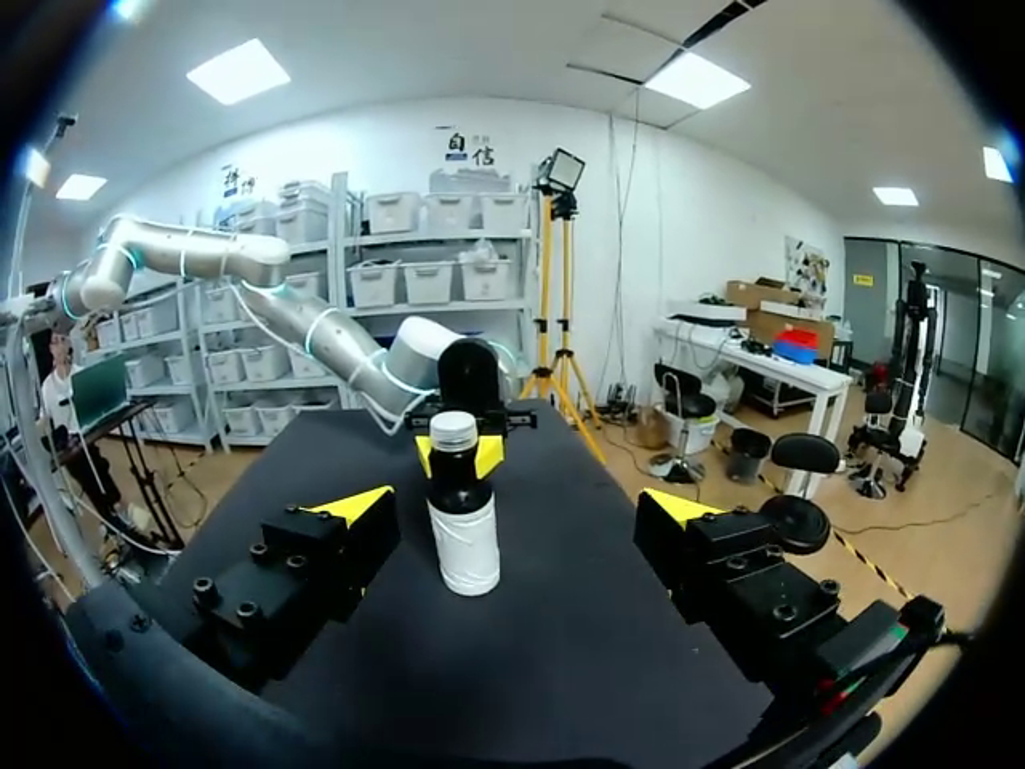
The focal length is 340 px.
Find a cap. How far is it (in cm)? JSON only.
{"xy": [454, 428], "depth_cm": 26.8}
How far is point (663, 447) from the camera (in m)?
2.15
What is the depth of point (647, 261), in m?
2.48
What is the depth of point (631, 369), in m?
2.72
